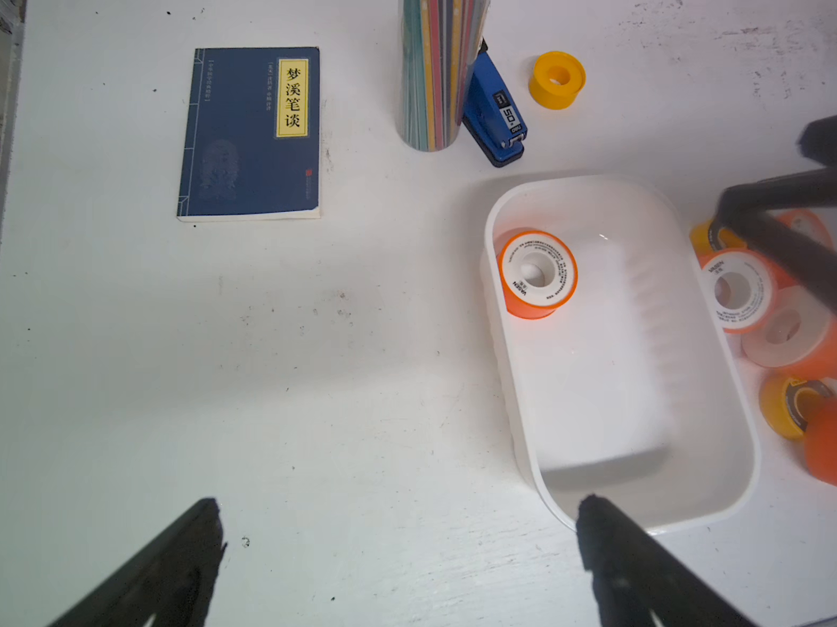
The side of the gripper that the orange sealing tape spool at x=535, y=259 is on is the right.
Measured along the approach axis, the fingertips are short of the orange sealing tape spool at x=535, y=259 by 240mm.
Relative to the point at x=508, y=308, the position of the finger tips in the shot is lower.
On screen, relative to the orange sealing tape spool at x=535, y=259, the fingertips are lower.
